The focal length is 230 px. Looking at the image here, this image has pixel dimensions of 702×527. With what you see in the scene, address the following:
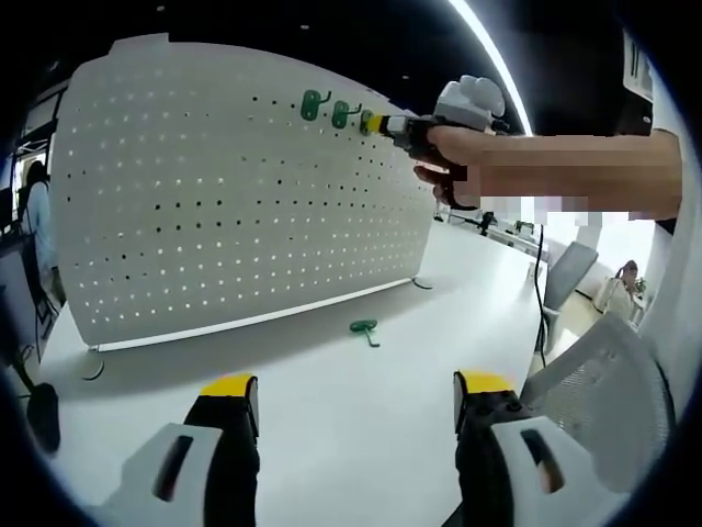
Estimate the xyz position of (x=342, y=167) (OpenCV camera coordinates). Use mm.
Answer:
(-17, -151, 324)

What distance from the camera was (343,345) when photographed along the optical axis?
32.2 centimetres

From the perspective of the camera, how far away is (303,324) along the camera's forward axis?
35.2 centimetres

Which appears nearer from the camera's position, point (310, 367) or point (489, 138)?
point (489, 138)

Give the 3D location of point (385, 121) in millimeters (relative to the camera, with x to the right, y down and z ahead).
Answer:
(42, -194, 261)

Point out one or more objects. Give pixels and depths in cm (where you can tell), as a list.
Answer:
- white mesh office chair [614,384]
- white pegboard [219,198]: 23.0 cm
- white table [329,439]: 18.1 cm

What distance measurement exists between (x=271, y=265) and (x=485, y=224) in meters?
2.302

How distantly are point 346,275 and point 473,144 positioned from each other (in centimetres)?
30.6

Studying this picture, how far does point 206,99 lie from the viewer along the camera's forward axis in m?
0.164

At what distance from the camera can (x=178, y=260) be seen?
0.719 feet

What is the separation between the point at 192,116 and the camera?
6.45 inches

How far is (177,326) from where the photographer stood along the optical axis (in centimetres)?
24.0

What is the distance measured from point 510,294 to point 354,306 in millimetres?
533

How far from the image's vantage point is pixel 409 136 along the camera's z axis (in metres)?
0.242

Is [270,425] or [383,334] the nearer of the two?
[270,425]

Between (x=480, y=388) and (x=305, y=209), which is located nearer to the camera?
(x=480, y=388)

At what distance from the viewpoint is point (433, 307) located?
47.1 cm

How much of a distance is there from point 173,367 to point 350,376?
228 millimetres
